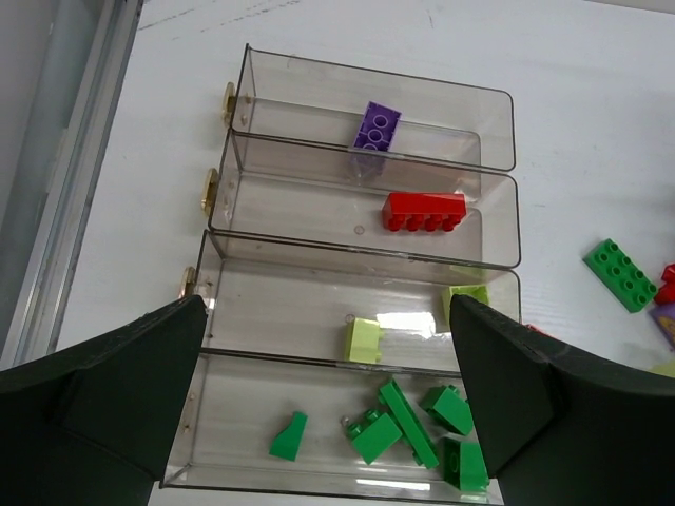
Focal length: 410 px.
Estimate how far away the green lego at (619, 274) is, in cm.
34.4
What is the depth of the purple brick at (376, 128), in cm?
37.2
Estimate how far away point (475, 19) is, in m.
0.447
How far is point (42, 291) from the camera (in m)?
0.330
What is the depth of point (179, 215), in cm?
34.3
